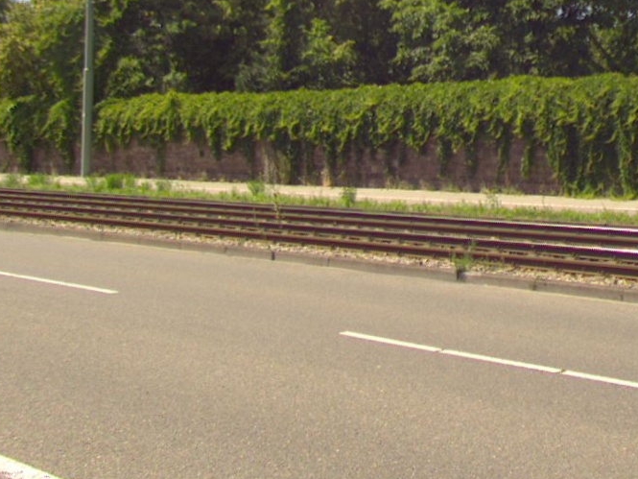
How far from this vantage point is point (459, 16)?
26.7m

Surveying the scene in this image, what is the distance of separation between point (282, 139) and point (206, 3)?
16069 mm

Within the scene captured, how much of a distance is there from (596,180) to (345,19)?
18.7 m

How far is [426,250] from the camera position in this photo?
510 inches

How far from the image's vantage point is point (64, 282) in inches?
417

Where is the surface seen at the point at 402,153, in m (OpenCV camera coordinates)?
(2.39, -2.39, 27.06)

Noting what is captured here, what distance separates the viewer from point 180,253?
13.5 m

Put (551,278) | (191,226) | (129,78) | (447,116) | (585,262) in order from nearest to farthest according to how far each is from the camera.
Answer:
(551,278), (585,262), (191,226), (447,116), (129,78)

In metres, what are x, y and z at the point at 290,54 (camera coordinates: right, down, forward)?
(-0.99, -6.28, 33.20)

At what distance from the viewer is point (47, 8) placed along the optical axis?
40.0 m

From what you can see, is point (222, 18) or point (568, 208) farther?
point (222, 18)

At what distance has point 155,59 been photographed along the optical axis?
39.0 meters

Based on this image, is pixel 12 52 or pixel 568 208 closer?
pixel 568 208

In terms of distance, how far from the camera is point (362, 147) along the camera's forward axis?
92.4ft

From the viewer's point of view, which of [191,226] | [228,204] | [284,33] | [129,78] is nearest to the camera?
[191,226]

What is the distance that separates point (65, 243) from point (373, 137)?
1393cm

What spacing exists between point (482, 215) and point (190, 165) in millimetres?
17256

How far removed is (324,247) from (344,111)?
14.5m

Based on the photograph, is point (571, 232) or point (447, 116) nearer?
point (571, 232)

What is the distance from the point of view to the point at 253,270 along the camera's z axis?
11.6m

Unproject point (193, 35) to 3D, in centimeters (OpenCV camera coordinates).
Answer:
(-522, -825, 4006)

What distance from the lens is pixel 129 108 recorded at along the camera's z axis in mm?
36368

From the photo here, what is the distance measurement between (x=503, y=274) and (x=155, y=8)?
3237 cm
